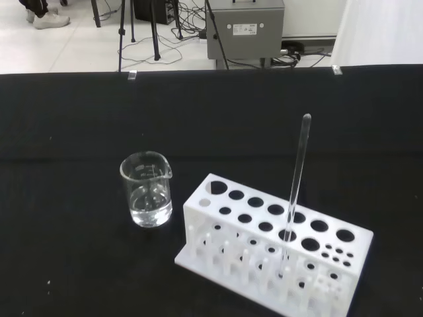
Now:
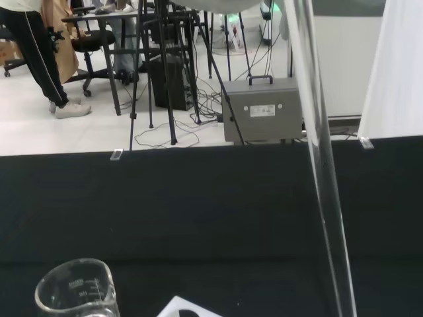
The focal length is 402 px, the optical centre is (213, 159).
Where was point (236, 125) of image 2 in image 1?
[220, 44]
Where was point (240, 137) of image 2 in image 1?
[223, 55]
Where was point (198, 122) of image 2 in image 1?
[180, 37]
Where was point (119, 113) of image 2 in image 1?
[99, 25]
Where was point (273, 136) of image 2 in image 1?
[254, 55]
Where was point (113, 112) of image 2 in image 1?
[92, 24]
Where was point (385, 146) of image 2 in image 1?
[352, 73]
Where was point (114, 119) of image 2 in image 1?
[94, 31]
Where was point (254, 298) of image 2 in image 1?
[252, 180]
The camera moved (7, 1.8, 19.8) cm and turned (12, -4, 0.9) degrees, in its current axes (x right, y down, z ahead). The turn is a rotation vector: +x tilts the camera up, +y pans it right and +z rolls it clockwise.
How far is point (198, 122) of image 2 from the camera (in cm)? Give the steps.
In image 1: (180, 37)
Lens distortion: small
With the camera's turn undone = (180, 37) rotated by (-12, 4, -0.9) degrees = (208, 125)
Disparity in x = 208 - 198 = 10 px
Pixels from centre = 208 - 213 = -5 px
Depth = (focal length · move right - pixels from centre · move ahead) / disparity = (402 · 7 - (-5) · 19.8) / 10 = (2814 - (-99)) / 10 = 2913 / 10 = 291.3 cm
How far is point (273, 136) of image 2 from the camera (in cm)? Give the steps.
In image 1: (254, 55)
Lens distortion: small
With the camera's turn undone = (254, 55) rotated by (-12, 4, -0.9) degrees = (280, 140)
Disparity in x = 280 - 273 = 7 px, too small to triangulate
Depth ≈ 236.4 cm
